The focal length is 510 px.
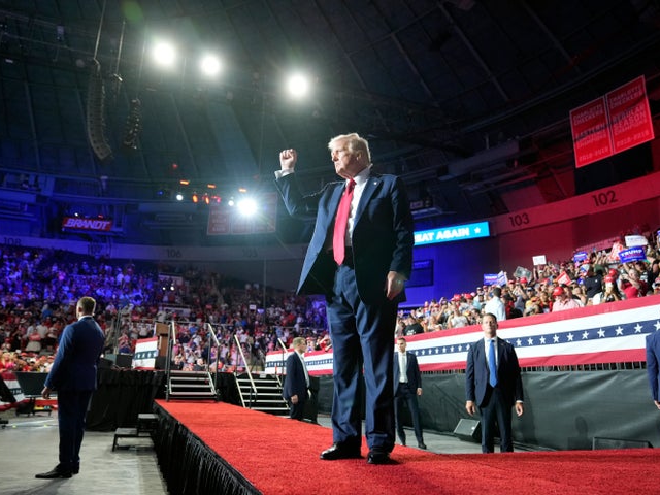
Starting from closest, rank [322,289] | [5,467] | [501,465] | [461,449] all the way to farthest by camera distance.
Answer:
1. [501,465]
2. [322,289]
3. [5,467]
4. [461,449]

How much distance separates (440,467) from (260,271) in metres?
30.5

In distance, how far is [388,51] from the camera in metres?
22.2

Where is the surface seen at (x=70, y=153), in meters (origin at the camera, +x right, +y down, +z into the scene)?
(-15.49, -5.64, 30.80)

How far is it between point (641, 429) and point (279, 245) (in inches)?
1047

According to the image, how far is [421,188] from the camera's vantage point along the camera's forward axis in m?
24.1

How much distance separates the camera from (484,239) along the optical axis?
23615mm

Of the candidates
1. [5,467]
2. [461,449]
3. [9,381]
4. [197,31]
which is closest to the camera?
[5,467]

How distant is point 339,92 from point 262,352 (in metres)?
10.2

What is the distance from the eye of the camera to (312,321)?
2602 centimetres

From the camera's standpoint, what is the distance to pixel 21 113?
28.6 meters

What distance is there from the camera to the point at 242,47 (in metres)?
24.4

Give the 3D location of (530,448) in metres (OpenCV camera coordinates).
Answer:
(2.91, 2.91, 7.46)

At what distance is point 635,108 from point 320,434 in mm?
13502

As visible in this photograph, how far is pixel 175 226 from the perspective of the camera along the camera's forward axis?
106 feet

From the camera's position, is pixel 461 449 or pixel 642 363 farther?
pixel 461 449

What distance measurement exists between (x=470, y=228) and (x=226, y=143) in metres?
14.7

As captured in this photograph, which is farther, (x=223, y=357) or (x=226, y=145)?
(x=226, y=145)

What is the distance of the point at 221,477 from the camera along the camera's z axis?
8.37ft

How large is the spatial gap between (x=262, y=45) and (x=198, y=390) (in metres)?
17.5

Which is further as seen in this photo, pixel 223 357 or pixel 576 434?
pixel 223 357

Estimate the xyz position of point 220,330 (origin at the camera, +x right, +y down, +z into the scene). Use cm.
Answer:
(-479, 362, 2247)

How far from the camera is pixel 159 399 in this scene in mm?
12134
